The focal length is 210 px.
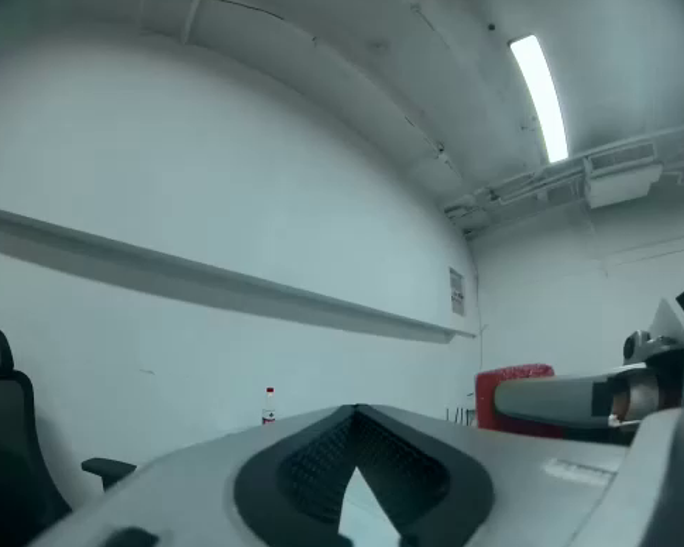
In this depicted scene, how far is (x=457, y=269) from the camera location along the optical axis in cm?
249.6

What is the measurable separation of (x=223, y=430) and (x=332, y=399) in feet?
2.19

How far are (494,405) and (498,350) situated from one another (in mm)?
3033

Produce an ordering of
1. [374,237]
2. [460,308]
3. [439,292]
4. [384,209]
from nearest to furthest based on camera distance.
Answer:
[374,237] → [384,209] → [439,292] → [460,308]

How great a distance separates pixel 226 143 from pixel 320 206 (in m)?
0.68

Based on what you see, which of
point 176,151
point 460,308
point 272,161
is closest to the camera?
point 176,151

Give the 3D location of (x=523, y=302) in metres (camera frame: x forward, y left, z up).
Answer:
(2.243, -2.362, -0.303)

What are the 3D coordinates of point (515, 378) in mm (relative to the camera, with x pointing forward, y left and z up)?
(118, -128, -73)

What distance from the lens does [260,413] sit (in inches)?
36.46

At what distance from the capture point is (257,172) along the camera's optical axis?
114.4cm

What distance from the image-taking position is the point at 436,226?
2393 millimetres

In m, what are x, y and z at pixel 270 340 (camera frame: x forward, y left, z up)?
(1.097, 0.399, -0.362)

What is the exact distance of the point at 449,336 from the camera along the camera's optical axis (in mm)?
2288

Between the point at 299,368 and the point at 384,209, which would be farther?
the point at 384,209

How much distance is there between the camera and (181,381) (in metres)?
0.77

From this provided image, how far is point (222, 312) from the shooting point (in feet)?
3.25

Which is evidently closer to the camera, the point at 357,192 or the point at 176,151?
the point at 176,151

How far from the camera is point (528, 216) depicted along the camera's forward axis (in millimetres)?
2440

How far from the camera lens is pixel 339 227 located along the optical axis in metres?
1.41

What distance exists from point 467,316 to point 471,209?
1.41 metres

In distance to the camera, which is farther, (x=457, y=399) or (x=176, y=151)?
(x=457, y=399)

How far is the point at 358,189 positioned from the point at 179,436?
1.92 metres

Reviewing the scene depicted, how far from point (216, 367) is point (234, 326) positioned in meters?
0.23
